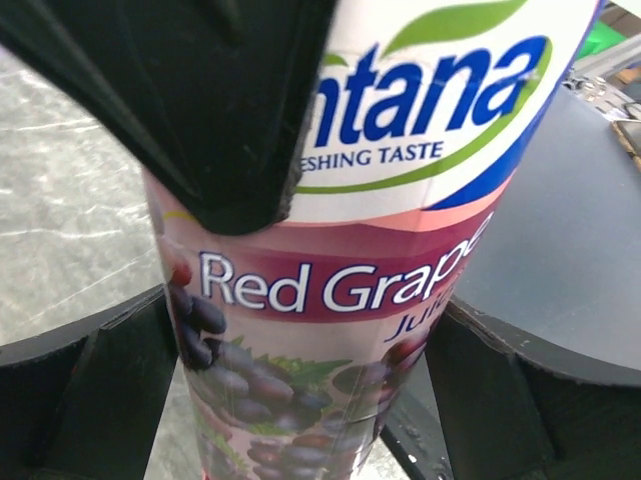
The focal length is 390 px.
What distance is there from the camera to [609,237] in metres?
0.40

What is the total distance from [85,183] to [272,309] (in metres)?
0.34

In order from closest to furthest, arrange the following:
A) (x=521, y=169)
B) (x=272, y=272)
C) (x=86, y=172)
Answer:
(x=272, y=272)
(x=86, y=172)
(x=521, y=169)

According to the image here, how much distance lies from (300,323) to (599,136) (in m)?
0.56

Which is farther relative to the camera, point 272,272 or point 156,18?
point 272,272

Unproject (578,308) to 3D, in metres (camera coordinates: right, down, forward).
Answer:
(0.234, 0.060, 0.350)

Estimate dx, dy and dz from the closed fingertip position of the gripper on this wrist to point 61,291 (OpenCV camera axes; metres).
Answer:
(-0.191, 0.020, 0.147)

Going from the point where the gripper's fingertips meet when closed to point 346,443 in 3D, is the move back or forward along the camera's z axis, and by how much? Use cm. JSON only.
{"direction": "back", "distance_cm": 2.7}

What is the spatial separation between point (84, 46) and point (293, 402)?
8.8cm

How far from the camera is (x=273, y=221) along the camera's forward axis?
0.207 ft

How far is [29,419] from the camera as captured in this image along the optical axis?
0.07 m

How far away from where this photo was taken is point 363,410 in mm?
110

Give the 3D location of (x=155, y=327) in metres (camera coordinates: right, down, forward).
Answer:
(-0.050, 0.026, 0.118)

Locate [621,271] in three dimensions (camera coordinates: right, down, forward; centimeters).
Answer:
(29.5, 2.8, 37.9)

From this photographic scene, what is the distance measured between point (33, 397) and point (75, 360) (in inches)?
0.47

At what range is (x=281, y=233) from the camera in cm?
6.6

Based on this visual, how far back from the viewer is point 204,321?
0.09m

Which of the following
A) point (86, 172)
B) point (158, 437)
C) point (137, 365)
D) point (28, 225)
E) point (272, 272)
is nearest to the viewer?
point (272, 272)

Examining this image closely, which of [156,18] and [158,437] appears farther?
[158,437]

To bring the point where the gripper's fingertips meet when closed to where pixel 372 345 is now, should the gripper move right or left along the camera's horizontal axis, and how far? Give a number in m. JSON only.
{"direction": "right", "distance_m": 0.018}

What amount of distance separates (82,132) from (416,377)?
38.1 cm

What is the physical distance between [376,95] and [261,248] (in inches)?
1.27

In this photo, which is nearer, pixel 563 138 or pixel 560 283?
pixel 560 283

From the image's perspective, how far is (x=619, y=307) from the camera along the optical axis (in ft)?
1.17

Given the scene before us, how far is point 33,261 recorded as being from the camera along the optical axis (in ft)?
1.00

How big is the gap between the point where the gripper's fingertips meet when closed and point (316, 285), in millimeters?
77

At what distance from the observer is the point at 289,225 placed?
65 millimetres
